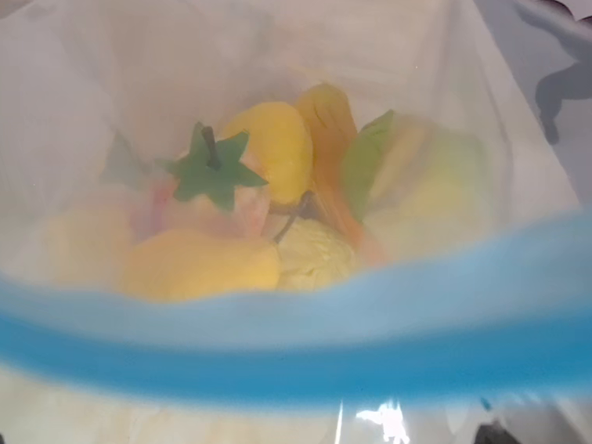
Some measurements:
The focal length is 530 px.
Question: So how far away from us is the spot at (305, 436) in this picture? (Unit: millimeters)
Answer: Roughly 305 mm.

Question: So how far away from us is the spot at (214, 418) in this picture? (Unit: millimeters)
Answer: Roughly 274 mm.

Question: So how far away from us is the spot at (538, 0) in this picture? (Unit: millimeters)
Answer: Roughly 520 mm.

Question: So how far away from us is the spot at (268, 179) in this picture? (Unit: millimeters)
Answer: Roughly 304 mm.

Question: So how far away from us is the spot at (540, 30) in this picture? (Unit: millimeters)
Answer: Roughly 504 mm.

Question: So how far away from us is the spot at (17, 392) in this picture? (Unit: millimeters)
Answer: Roughly 222 mm.

